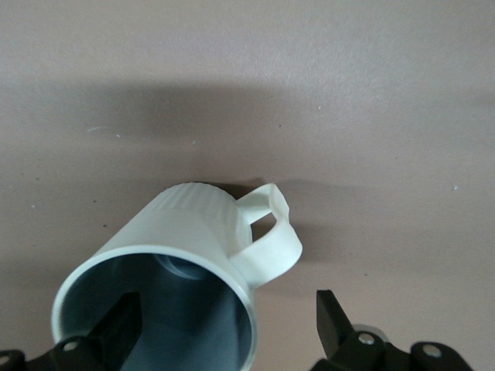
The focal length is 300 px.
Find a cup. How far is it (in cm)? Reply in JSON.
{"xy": [186, 253], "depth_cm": 11.6}
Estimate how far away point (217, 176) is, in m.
0.205
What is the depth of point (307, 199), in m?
0.208
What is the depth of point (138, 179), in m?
0.207
